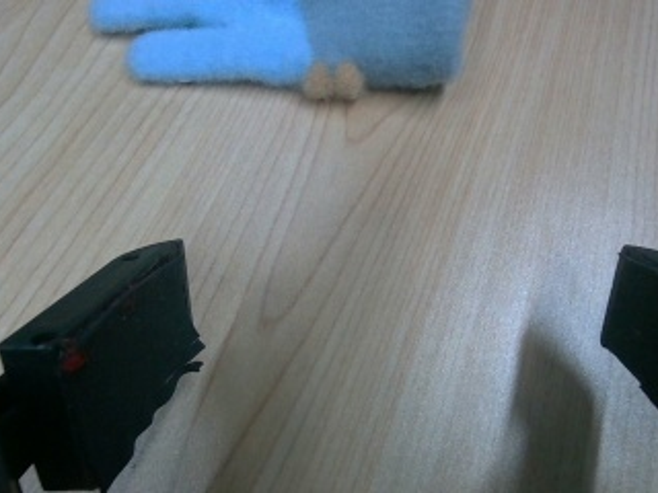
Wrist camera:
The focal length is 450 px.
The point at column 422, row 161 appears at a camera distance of 12.8 cm.
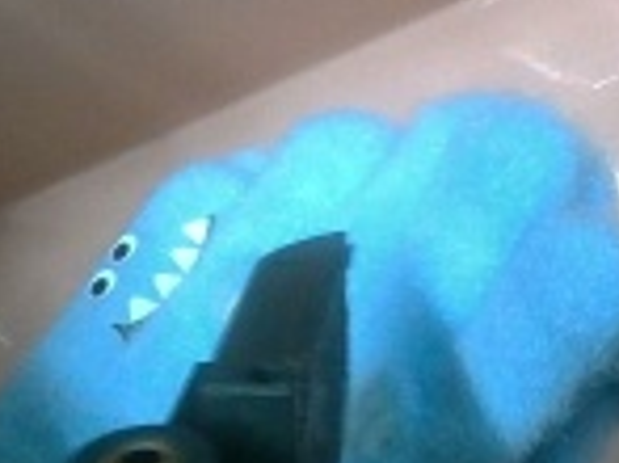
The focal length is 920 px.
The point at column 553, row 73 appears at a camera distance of 22.1 cm.
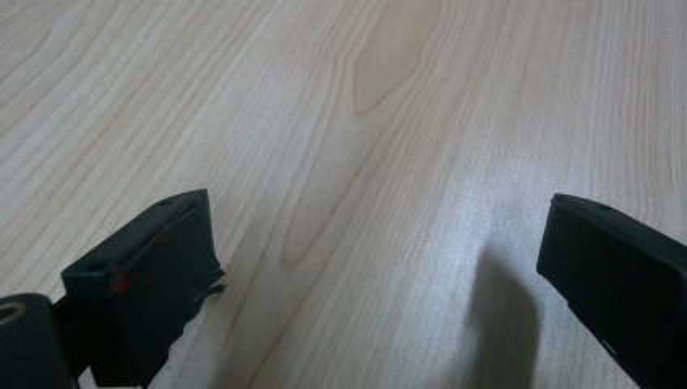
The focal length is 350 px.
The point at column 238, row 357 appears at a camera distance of 9.2 cm.
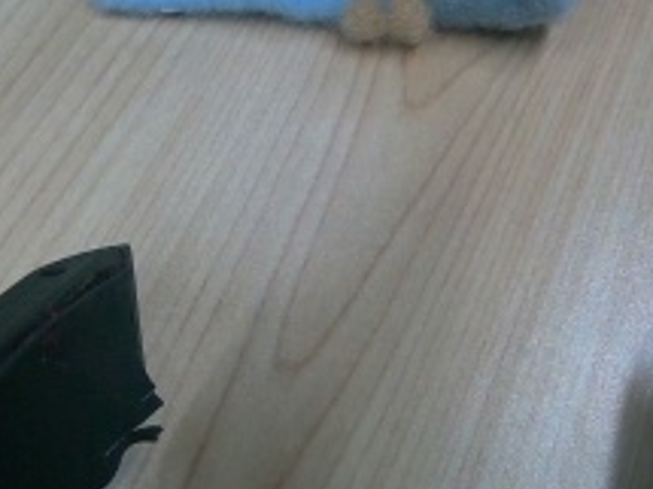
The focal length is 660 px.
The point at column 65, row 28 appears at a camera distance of 15.0 cm.
